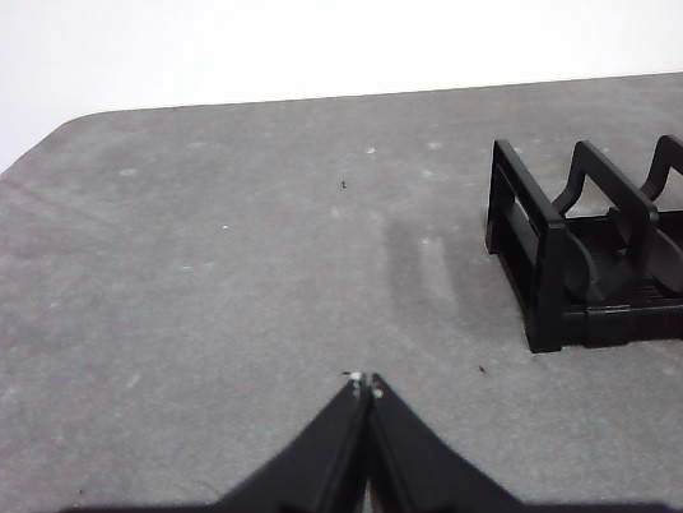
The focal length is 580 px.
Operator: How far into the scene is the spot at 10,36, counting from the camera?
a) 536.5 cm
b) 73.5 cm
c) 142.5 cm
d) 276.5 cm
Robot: b
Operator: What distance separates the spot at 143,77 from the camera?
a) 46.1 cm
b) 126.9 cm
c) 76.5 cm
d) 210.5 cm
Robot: c
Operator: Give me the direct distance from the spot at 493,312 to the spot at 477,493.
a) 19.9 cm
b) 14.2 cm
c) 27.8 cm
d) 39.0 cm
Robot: c
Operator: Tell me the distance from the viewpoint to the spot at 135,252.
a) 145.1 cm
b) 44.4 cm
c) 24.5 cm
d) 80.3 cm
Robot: b
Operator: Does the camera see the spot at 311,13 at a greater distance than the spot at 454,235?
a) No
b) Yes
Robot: b
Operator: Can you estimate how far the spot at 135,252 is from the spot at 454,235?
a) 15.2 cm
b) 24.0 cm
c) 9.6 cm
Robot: b
